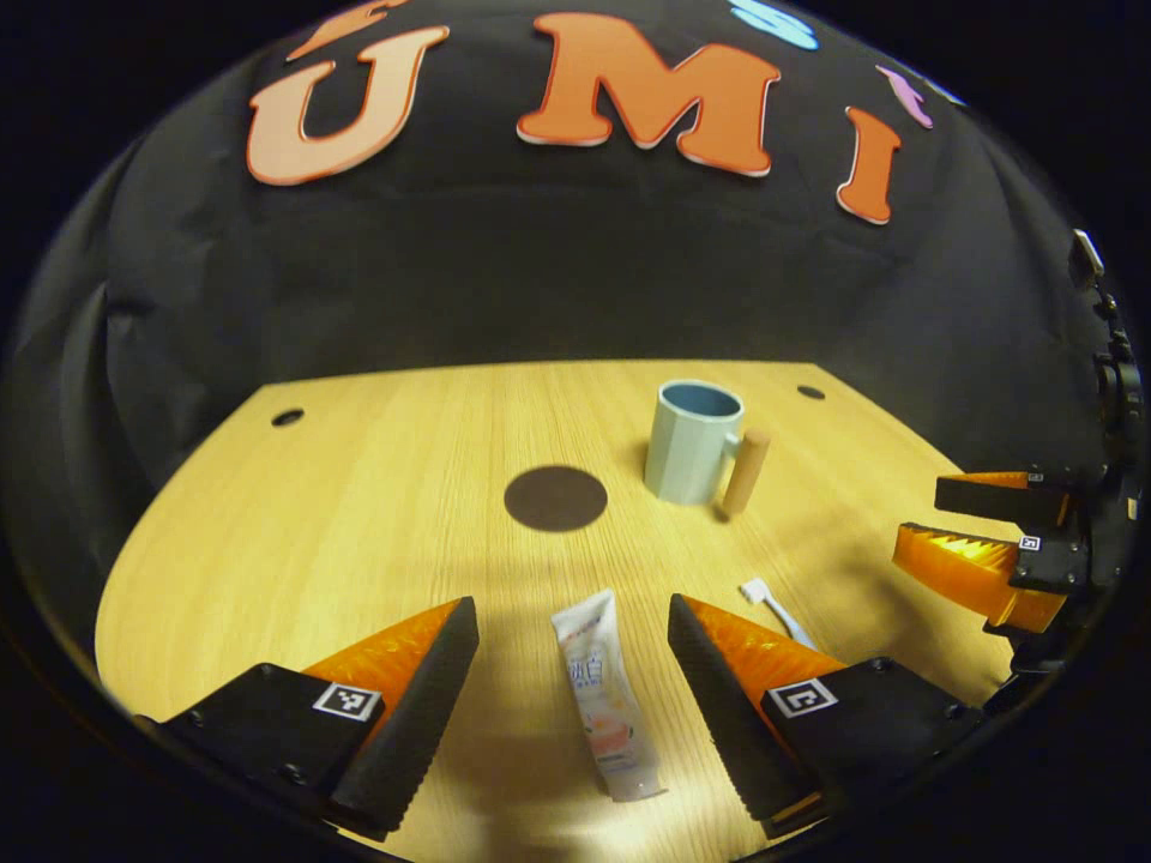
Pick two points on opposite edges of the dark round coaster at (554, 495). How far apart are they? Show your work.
Actual size ≈ 8.5 cm
Edges: (505, 498), (607, 498)
Apparent size = 607 - 505 = 102 px
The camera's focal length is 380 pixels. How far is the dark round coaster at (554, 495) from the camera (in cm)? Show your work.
Depth = focal length · actual size / apparent size = 380 · 8.5 / 102 = 31.7 cm
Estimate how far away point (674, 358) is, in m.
0.581
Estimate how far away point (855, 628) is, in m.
0.191
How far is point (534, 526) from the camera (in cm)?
28.4
